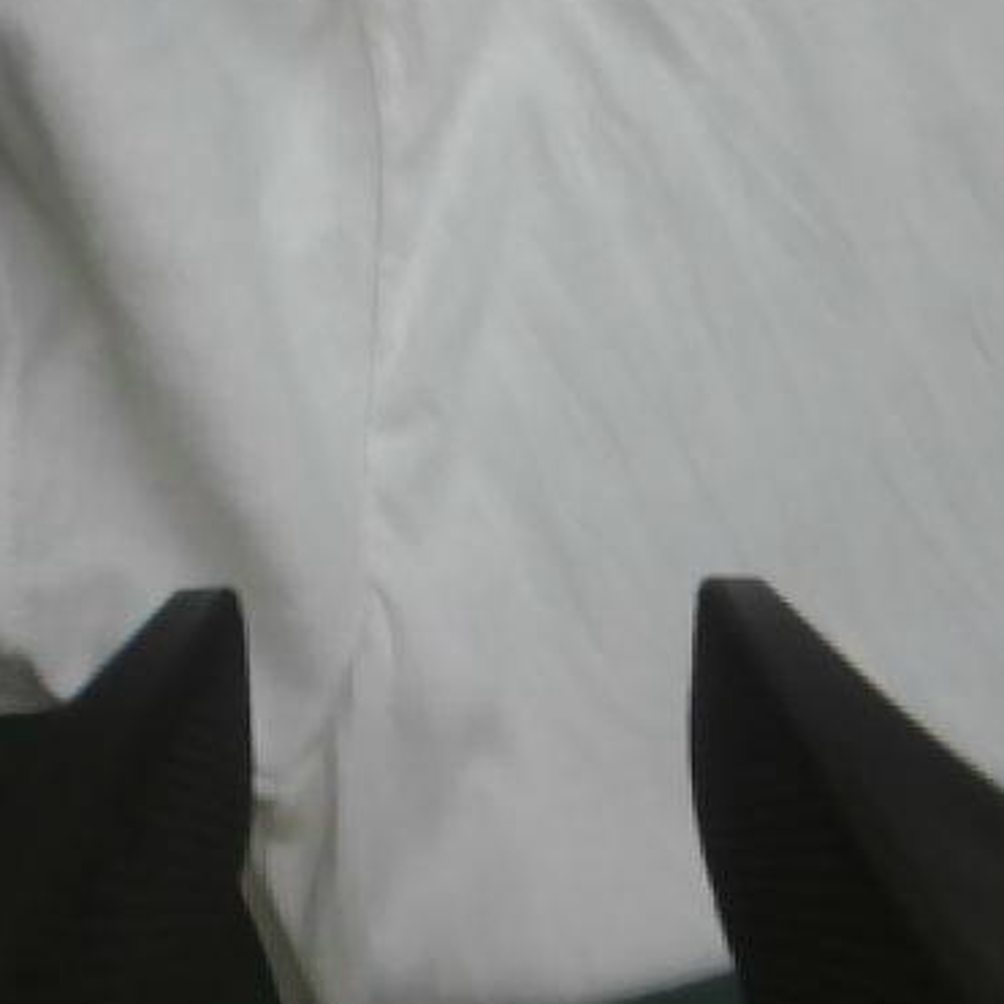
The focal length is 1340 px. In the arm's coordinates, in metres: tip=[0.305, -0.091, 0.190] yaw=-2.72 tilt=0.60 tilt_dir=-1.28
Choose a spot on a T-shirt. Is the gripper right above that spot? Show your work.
T-shirt: pixel (476, 196)
Where the gripper would land: (416, 665)
Offset right in the image ≈ 0.013 m
Offset up in the image ≈ 0.086 m
Image right, in the arm's axes = (cos(yaw), sin(yaw)) = (cos(-2.72), sin(-2.72)) = (-0.912, -0.409)
Image up, in the arm's axes = (-sin(yaw), cos(yaw)) = (0.409, -0.912)
Move = offset right × image right + offset up × image up = 0.013 × (-0.912, -0.409) + 0.086 × (0.409, -0.912) = (0.023, -0.084) m
Target = tip + move = (0.305, -0.091) + (0.023, -0.084) = (0.328, -0.175) m
Distance to move = √(0.023² + (-0.084)²) = 0.087 m
Lined up (within 0.02 m)? 0.087 ≥ 0.02, so no
